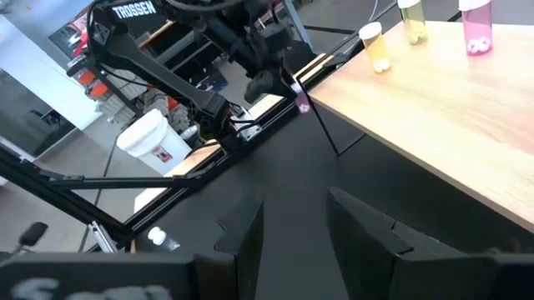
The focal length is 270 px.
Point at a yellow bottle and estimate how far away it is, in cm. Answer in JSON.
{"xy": [375, 45], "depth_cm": 34.7}
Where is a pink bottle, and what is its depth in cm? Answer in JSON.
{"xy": [474, 28], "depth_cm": 27.7}
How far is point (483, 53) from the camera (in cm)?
28.8
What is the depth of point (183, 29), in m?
3.56
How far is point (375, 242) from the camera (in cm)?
6.5
